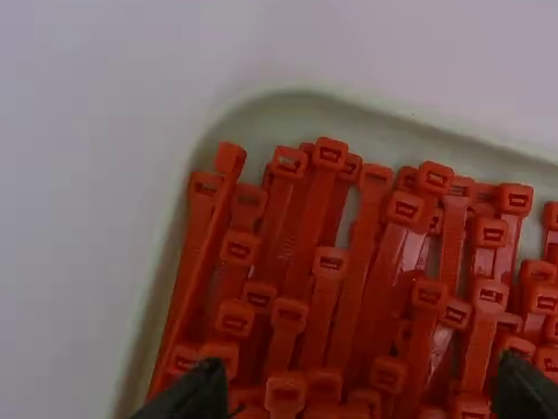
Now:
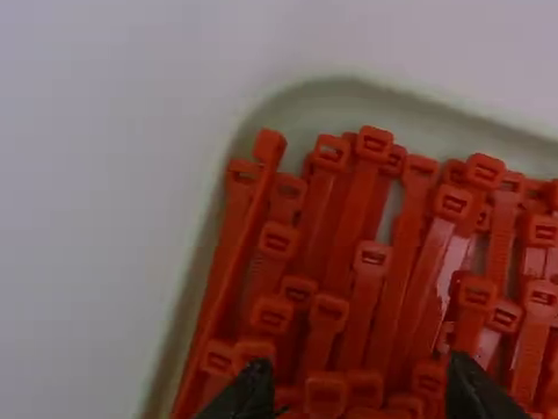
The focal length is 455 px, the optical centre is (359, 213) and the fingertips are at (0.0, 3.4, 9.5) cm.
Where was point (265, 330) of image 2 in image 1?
[229, 334]
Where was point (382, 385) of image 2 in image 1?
[341, 382]
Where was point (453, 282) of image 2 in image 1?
[408, 283]
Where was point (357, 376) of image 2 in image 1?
[317, 374]
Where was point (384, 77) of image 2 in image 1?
[338, 91]
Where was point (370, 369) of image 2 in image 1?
[330, 367]
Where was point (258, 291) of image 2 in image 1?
[221, 297]
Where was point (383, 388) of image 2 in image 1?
[342, 384]
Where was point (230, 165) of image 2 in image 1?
[192, 176]
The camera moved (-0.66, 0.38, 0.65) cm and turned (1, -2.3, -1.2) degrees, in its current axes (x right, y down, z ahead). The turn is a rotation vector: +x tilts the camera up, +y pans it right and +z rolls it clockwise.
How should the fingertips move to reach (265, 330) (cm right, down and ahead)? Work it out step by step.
In image 1: (229, 334)
Lens distortion: small
With the camera's turn undone = (229, 334) rotated by (-1, 2.3, 1.2) degrees = (245, 339)
Shift in x = 245 - 265 = -20 px
Pixels from centre = 245 - 359 = -114 px
Depth = (focal length · move right - pixels from centre · move ahead) / shift = (455 · (-0.66) - (-114) · 0.65) / (-20) = (-300.3 - (-74.1)) / (-20) = -226.2 / (-20) = 11.3 cm
Right of the camera = (x - centre x) · depth / focal length = (265 - 359) · 11.3 / 455 = -2.3 cm
Down from the camera = (y - centre y) · depth / focal length = (330 - 213) · 11.3 / 455 = 2.9 cm
From the fingertips = (right, down, depth) - fingertips = (-2.3, 2.9, 11.3) - (0.0, 3.4, 9.5) = (-2.3, -0.5, 1.8) cm
Would closing now pinch that exact spot? no
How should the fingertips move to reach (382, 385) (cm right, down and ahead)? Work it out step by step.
In image 1: (341, 382)
Lens distortion: small
With the camera's turn undone = (341, 382) rotated by (-1, 2.3, 1.2) degrees = (356, 391)
Shift in x = 356 - 382 = -26 px
Pixels from centre = 356 - 359 = -3 px
Depth = (focal length · move right - pixels from centre · move ahead) / shift = (455 · (-0.66) - (-3) · 0.65) / (-26) = (-300.3 - (-1.95)) / (-26) = -298.35 / (-26) = 11.5 cm
Right of the camera = (x - centre x) · depth / focal length = (382 - 359) · 11.5 / 455 = 0.6 cm
Down from the camera = (y - centre y) · depth / focal length = (385 - 213) · 11.5 / 455 = 4.3 cm
From the fingertips = (right, down, depth) - fingertips = (0.6, 4.3, 11.5) - (0.0, 3.4, 9.5) = (0.6, 0.9, 2.0) cm
Would closing now pinch that exact spot? maybe
